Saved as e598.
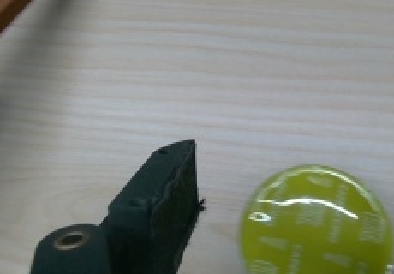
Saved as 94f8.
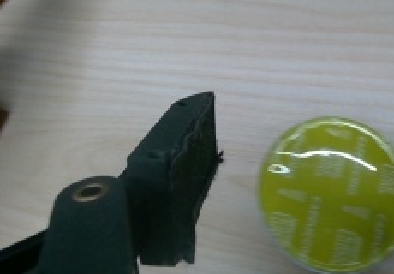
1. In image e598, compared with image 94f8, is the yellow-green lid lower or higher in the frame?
lower
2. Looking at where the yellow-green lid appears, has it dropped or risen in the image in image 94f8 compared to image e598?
risen
